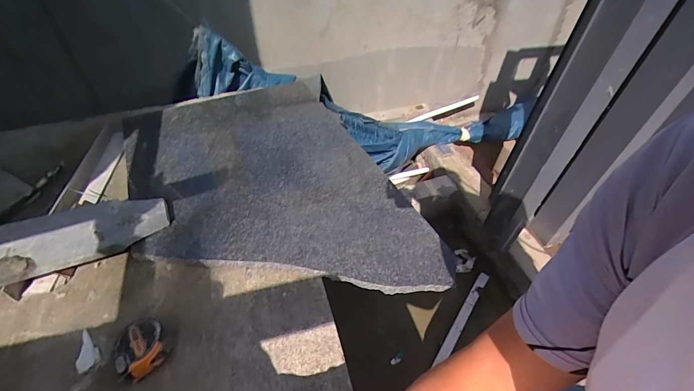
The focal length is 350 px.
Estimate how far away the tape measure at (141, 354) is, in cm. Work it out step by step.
Endpoints: (139, 318), (139, 381)
Actual size ≈ 8.9 cm
Apparent size = 381 - 318 = 63 px
Depth = focal length · actual size / apparent size = 350 · 8.9 / 63 = 49.4 cm
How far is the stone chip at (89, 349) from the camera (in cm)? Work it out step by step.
Endpoints: (88, 330), (78, 373)
Actual size ≈ 6.5 cm
Apparent size = √((88 - 78)² + (373 - 330)²) = 44 px
Depth = focal length · actual size / apparent size = 350 · 6.5 / 44 = 51.7 cm
